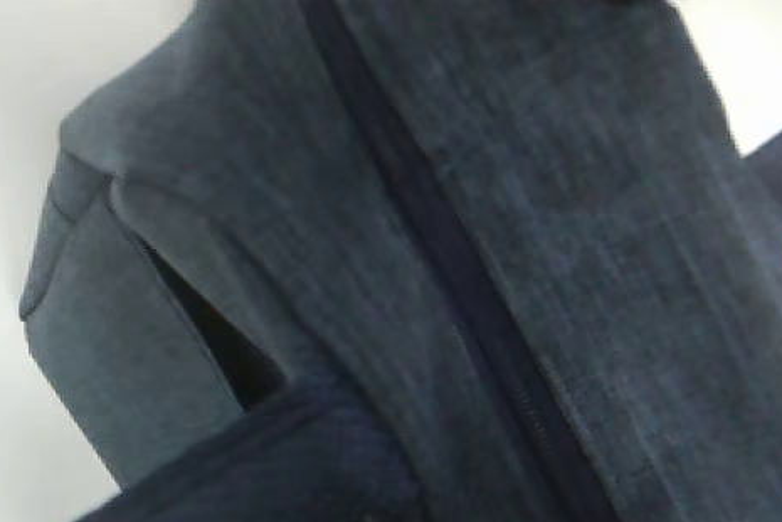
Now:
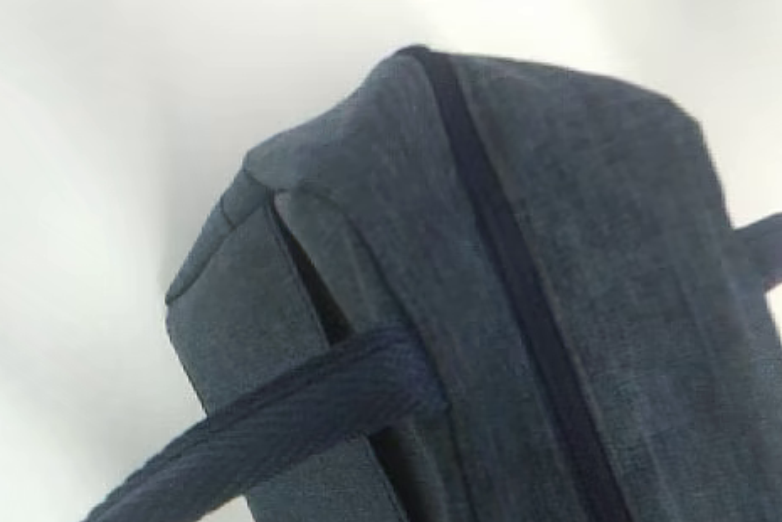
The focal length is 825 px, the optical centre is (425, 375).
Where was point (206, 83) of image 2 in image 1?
[25, 30]
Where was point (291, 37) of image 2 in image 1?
out of view
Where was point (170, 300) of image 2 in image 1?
[25, 315]
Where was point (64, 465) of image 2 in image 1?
out of view
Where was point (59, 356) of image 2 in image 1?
out of view
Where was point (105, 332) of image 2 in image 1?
out of view
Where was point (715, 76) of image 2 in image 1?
out of view
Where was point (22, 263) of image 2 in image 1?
out of view
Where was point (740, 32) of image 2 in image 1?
out of view
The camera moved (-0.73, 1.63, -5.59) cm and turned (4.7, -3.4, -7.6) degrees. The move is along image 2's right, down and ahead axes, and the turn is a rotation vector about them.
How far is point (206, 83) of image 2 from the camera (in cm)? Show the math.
Same point in image 1: (25, 30)
Lens distortion: small
Without the rotation = (25, 30) rotated by (-4.7, 3.4, 7.6) degrees = (137, 71)
Shift in x = 137 − 206 = -69 px
Pixels from centre = 137 − 425 = -288 px
Depth = (focal length × move right − pixels from centre × move ahead) ÷ shift = (825 × (-0.73) − (-288) × (-5.59)) ÷ (-69) = (-602.25 − 1609.92) ÷ (-69) = -2212.17 ÷ (-69) = 32.1 cm
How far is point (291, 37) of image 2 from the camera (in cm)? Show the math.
Same point in image 1: out of view, so can't triangulate
Depth ≈ 33.7 cm
